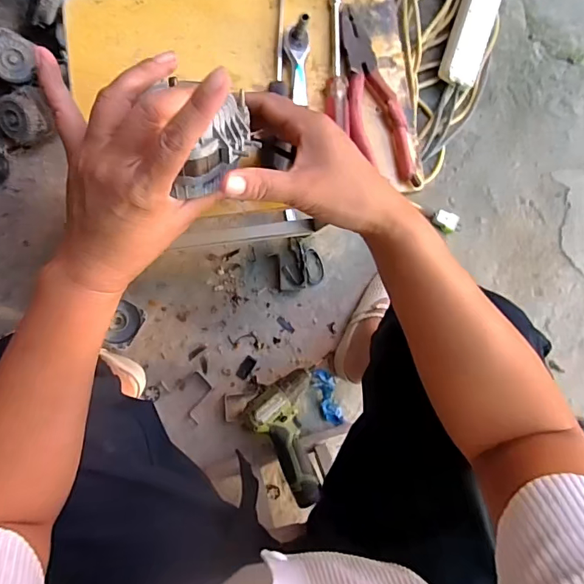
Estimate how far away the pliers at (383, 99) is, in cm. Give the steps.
Opposite edges: (344, 5), (408, 183)
Physical span parallel to the image plane ≈ 19.1 cm
Span in the image = √((408 - 344)² + (183 - 5)²) = 189 px
Focal length ≈ 450 px
Depth = focal length · physical span / span in the image = 450 · 19.1 / 189 = 45.5 cm
